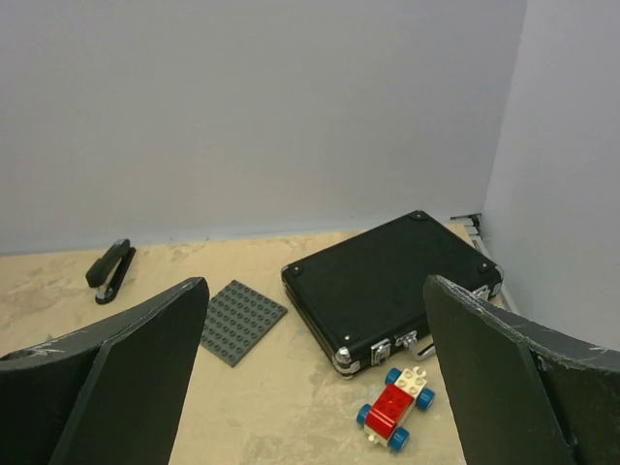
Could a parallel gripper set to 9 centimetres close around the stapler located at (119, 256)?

Yes.

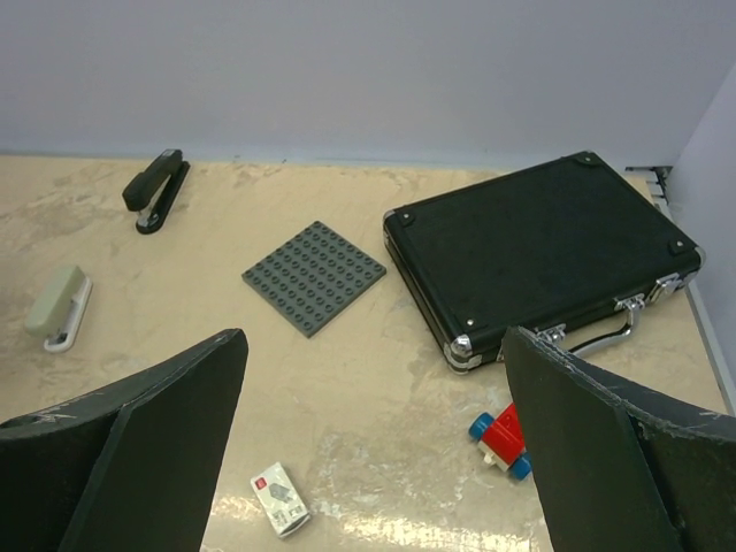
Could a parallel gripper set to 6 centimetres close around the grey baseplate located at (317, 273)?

No.

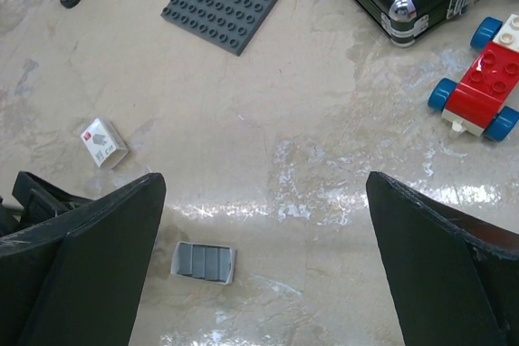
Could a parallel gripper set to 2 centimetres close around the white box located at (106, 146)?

No.

